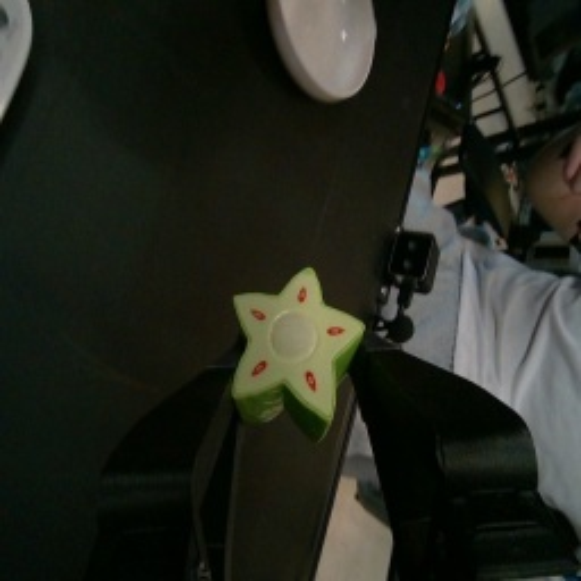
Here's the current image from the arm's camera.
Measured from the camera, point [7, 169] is 20.4 cm away.
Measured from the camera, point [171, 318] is 26.3 cm away.
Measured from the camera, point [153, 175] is 25.2 cm away.
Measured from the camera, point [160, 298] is 25.7 cm away.
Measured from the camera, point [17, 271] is 20.8 cm away.
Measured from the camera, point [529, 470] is 7.1 cm away.
